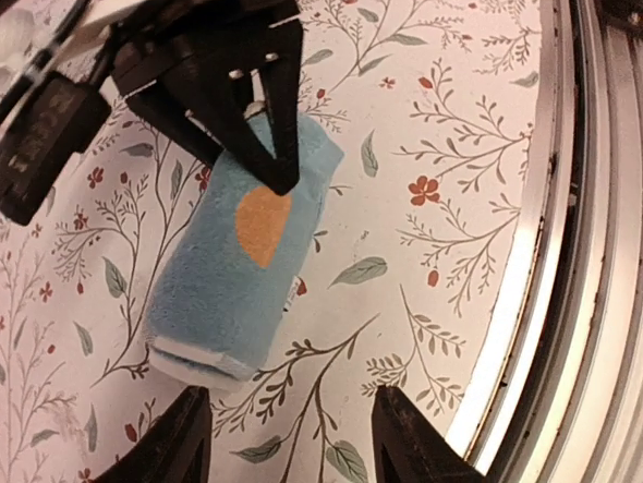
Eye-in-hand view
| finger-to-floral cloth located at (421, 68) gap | 8.7 inches |
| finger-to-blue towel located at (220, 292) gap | 2.2 inches |
